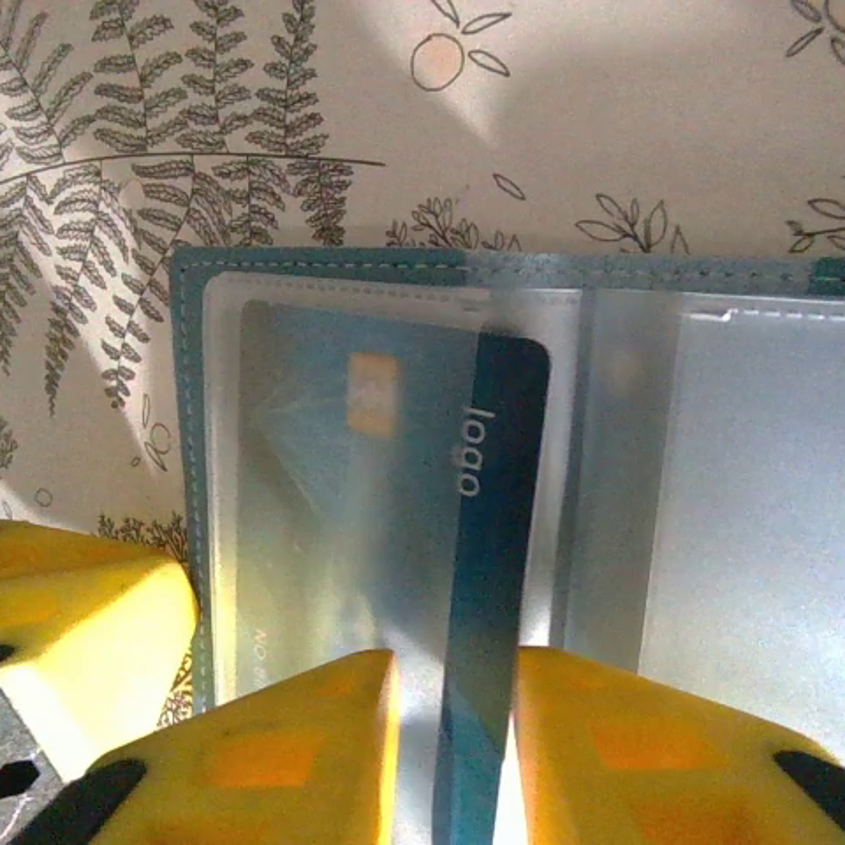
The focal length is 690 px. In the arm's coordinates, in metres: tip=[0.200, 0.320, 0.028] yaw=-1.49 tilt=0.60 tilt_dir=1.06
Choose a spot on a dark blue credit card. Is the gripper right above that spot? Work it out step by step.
Dark blue credit card: at (486, 564)
Going straight down, the gripper lands at: (464, 676)
Gap right in the picture ≈ 0.003 m
Gap up in the picture ≈ 0.017 m
Picture right, in the arm's axes = (cos(yaw), sin(yaw)) = (cos(-1.49), sin(-1.49)) = (0.081, -0.997)
Picture up, in the arm's axes = (-sin(yaw), cos(yaw)) = (0.997, 0.081)
Move = gap right × picture right + gap up × picture up = 0.003 × (0.081, -0.997) + 0.017 × (0.997, 0.081) = (0.017, -0.002) m
Target = tip + move = (0.200, 0.320) + (0.017, -0.002) = (0.217, 0.318) m
Length of the move = √(0.017² + (-0.002)²) = 0.017 m
Lined up (within 0.02 m)? 0.017 < 0.02, so yes
